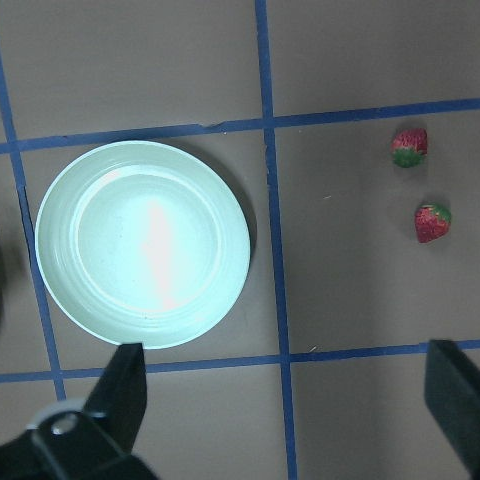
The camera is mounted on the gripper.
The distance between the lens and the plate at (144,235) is 17.5 inches.
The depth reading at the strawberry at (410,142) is 15.8 inches.
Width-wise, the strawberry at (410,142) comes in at 1.2 inches.
